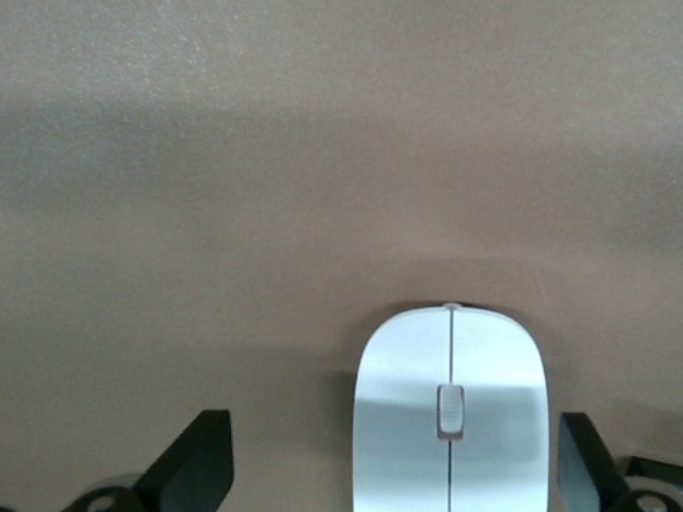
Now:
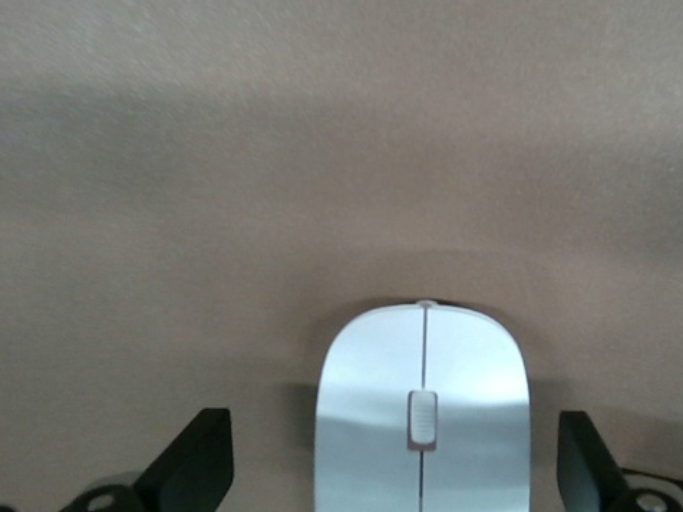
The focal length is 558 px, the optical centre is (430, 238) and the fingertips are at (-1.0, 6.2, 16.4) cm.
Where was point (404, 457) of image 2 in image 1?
[434, 444]
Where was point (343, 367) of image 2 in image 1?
[378, 365]
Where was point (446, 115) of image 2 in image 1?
[468, 135]
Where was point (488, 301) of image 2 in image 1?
[508, 303]
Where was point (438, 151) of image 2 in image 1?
[461, 167]
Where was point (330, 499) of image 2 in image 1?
[367, 483]
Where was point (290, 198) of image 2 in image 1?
[326, 211]
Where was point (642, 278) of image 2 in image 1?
[648, 281]
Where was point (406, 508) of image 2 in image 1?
[437, 491]
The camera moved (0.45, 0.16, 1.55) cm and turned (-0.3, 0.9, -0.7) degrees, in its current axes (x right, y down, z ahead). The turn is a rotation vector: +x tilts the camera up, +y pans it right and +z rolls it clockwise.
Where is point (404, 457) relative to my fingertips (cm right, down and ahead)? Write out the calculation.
In image 1: (434, 444)
Lens distortion: small
With the camera's turn undone = (434, 444) rotated by (0.3, -0.9, 0.7) degrees = (423, 441)
Parallax in x = 423 - 404 = 19 px
Pixels from centre = 423 - 430 = -7 px
Depth = (focal length · move right - pixels from centre · move ahead) / parallax = (558 · 0.45 - (-7) · 1.55) / 19 = (251.1 - (-10.85)) / 19 = 261.95 / 19 = 13.8 cm
Right of the camera = (x - centre x) · depth / focal length = (404 - 430) · 13.8 / 558 = -0.6 cm
Down from the camera = (y - centre y) · depth / focal length = (457 - 238) · 13.8 / 558 = 5.4 cm
Offset = (right, down, depth) - fingertips = (-0.6, 5.4, 13.8) - (-1.0, 6.2, 16.4) = (0.4, -0.8, -2.6) cm
Is that point where the fingertips would close? maybe
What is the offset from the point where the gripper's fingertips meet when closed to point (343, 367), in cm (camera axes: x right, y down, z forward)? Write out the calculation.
In image 1: (378, 365)
Lens distortion: small
With the camera's turn undone = (378, 365) rotated by (0.3, -0.9, 0.7) degrees = (368, 361)
Parallax in x = 368 - 343 = 25 px
Pixels from centre = 368 - 430 = -62 px
Depth = (focal length · move right - pixels from centre · move ahead) / parallax = (558 · 0.45 - (-62) · 1.55) / 25 = (251.1 - (-96.1)) / 25 = 347.2 / 25 = 13.9 cm
Right of the camera = (x - centre x) · depth / focal length = (343 - 430) · 13.9 / 558 = -2.2 cm
Down from the camera = (y - centre y) · depth / focal length = (367 - 238) · 13.9 / 558 = 3.2 cm
Offset = (right, down, depth) - fingertips = (-2.2, 3.2, 13.9) - (-1.0, 6.2, 16.4) = (-1.2, -3.0, -2.5) cm
Is that point where the fingertips would close? no
